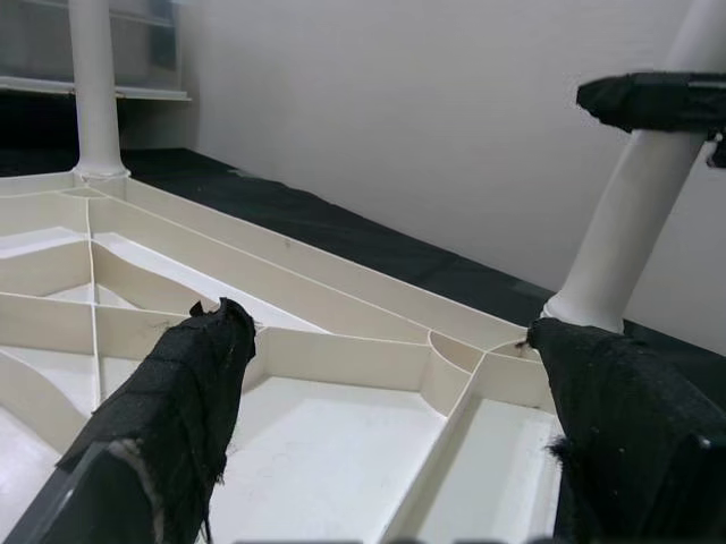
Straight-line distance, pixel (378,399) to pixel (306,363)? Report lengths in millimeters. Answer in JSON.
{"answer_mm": 48}

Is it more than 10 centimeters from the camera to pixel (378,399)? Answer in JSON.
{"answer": true}

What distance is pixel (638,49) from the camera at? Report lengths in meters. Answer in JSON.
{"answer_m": 0.444}

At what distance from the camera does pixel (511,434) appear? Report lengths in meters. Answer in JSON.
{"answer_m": 0.257}

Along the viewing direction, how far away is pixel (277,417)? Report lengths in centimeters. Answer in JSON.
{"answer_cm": 24.9}

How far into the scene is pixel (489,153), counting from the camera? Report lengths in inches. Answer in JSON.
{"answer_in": 21.3}

